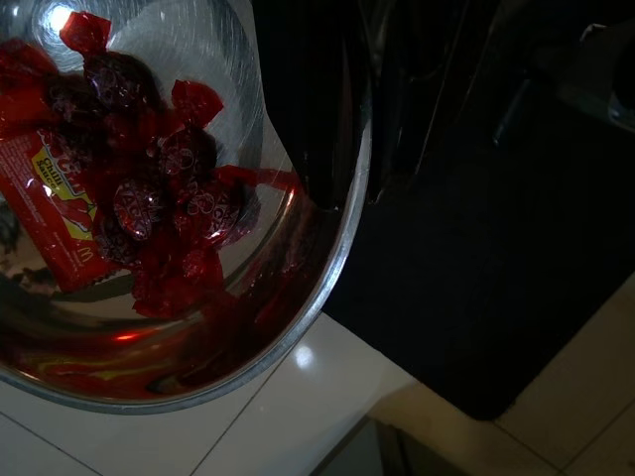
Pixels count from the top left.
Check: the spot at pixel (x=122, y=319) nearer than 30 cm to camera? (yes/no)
yes
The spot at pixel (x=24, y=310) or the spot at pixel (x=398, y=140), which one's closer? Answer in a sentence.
I'd say the spot at pixel (x=398, y=140).
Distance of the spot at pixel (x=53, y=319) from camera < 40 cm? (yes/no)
yes
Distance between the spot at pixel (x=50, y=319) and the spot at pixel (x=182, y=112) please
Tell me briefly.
Somewhere around 10.0 cm.
